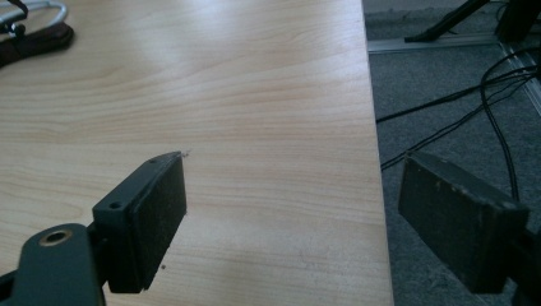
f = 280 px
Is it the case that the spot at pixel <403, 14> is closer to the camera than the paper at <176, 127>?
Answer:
no paper visible
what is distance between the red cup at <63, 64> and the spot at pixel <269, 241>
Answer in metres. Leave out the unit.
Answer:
not in the image
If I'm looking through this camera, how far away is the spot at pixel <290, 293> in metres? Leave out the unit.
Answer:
0.109
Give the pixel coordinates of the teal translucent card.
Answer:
no teal translucent card in view
